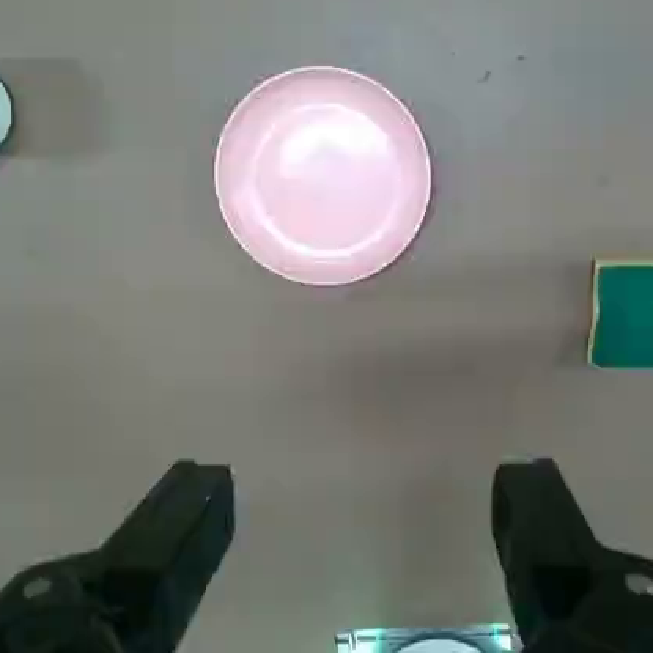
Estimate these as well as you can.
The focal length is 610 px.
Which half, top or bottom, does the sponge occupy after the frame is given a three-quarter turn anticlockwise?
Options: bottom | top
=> bottom
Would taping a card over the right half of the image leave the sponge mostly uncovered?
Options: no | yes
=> no
